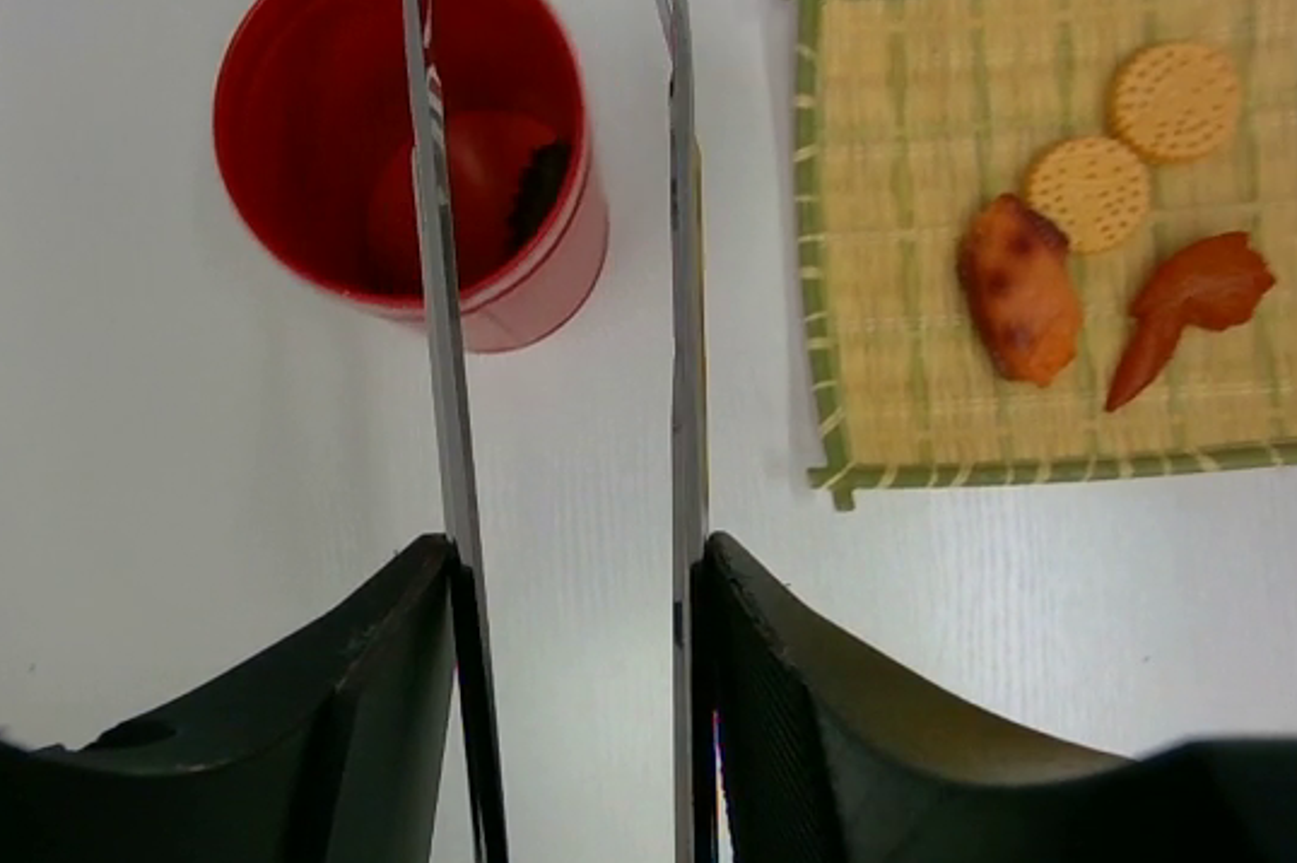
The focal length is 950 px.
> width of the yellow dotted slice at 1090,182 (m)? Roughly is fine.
0.04 m
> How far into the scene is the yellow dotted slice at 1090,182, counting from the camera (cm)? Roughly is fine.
37 cm
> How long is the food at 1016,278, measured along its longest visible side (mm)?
77 mm
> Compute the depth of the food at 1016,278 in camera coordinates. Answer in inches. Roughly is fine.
14 in
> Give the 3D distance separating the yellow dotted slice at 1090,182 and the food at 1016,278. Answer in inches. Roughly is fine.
2 in
